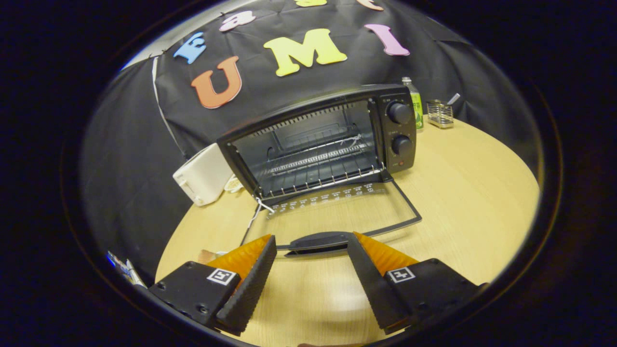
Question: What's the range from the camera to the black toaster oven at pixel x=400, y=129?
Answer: Approx. 21.3 cm

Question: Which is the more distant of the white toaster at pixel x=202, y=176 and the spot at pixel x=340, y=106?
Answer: The white toaster at pixel x=202, y=176

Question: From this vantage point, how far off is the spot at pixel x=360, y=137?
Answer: Approx. 35.5 cm

